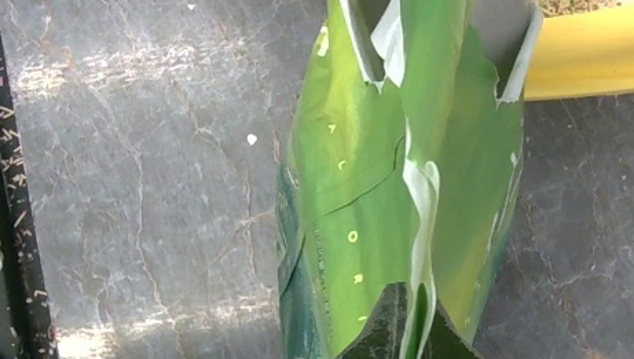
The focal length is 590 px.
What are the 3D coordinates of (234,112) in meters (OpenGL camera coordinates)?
(-0.054, 0.045, -0.427)

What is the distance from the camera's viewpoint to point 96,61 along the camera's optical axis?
1.428 ft

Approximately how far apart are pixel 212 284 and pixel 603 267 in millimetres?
279

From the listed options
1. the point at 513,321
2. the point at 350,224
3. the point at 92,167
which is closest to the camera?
the point at 350,224

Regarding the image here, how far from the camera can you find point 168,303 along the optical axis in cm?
42.0

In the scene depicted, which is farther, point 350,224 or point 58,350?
point 58,350

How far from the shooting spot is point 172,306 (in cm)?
42.0

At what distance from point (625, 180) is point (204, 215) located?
0.302m

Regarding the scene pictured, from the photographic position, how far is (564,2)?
0.409 metres

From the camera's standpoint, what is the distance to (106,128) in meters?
0.432

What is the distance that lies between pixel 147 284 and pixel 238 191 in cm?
8.7

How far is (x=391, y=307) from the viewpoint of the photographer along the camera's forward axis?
4.87 inches

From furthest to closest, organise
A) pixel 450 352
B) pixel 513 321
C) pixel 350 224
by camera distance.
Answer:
1. pixel 513 321
2. pixel 350 224
3. pixel 450 352

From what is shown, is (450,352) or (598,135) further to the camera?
(598,135)

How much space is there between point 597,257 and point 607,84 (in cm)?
14.0

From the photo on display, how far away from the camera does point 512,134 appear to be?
7.38 inches

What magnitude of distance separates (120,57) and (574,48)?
297mm

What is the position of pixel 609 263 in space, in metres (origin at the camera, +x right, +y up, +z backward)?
(0.214, -0.061, -0.403)

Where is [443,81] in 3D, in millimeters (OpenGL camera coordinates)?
(31, 24, -142)

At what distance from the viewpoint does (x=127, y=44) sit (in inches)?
17.12

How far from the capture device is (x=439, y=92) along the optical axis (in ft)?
0.464

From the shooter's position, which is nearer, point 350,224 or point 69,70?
point 350,224

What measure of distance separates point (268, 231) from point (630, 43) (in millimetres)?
257
